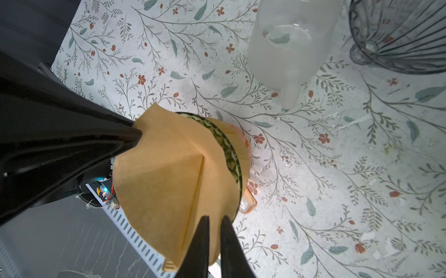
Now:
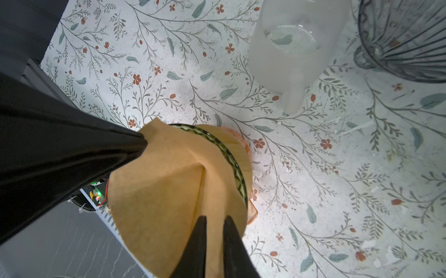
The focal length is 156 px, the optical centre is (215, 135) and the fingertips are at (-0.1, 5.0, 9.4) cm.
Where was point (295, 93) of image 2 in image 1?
[292, 88]
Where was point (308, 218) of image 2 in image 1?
[307, 211]
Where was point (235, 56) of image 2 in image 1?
[235, 56]
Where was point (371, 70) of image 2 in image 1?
[367, 65]
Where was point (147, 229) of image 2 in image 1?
[149, 209]
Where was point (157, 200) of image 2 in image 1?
[158, 183]
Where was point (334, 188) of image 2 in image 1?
[333, 181]
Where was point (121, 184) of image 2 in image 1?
[124, 168]
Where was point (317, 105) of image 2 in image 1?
[315, 101]
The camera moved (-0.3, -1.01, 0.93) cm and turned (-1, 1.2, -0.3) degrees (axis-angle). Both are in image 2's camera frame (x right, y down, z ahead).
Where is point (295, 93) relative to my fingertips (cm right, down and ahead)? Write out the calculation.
Match in image 1: (292, 88)
Lens distortion: small
Corrected for the turn = (292, 88) rotated by (1, -1.2, 0.3) degrees = (289, 86)
Parallax in y = 86 − 93 = -7 px, too small to triangulate
Depth ≈ 16.3 cm
Right of the camera ≈ 8.4 cm
Down from the camera ≈ -4.1 cm
From the fingertips = (right, down, depth) − fingertips = (8.4, -4.1, 16.3) − (-0.1, 5.0, 9.4) = (8.5, -9.1, 6.9) cm
Would closing now pinch that exact spot? no
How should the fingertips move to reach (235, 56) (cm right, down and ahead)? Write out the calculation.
Match in image 1: (235, 56)
Lens distortion: small
Corrected for the turn = (235, 56) rotated by (1, -1.2, 0.3) degrees = (232, 53)
Parallax in x = 232 − 235 = -3 px, too small to triangulate
Depth ≈ 24.5 cm
Right of the camera ≈ 3.1 cm
Down from the camera ≈ -11.6 cm
From the fingertips = (right, down, depth) − fingertips = (3.1, -11.6, 24.5) − (-0.1, 5.0, 9.4) = (3.2, -16.6, 15.1) cm
Would closing now pinch that exact spot? no
